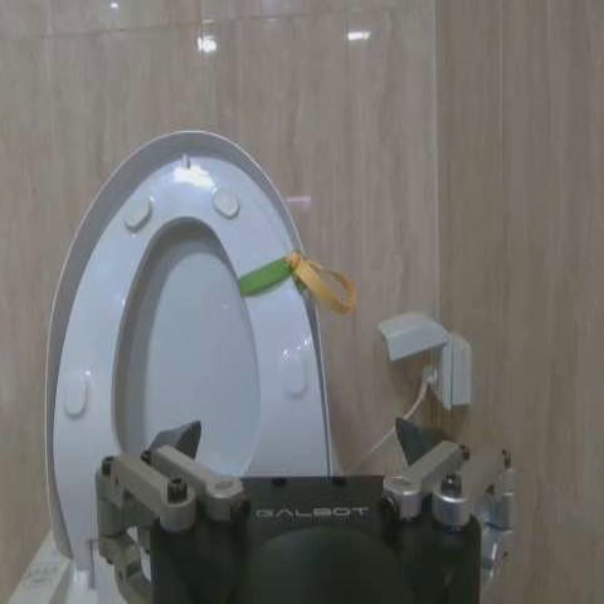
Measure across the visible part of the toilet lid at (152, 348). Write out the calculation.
Real size ≈ 37.1 cm
Edges: (47, 357), (317, 334)
Apparent size = √((317 − 47)² + (357 − 334)²) = 271 px
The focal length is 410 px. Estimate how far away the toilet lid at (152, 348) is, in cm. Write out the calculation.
Distance = focal length × real size ÷ apparent size = 410 × 37.1 ÷ 271 = 56.1 cm
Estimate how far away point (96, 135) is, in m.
0.858
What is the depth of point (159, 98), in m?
0.850
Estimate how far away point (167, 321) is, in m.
0.622
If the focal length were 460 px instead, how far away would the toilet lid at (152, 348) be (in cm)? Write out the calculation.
Distance = focal length × real size ÷ apparent size = 460 × 37.1 ÷ 271 = 63.0 cm
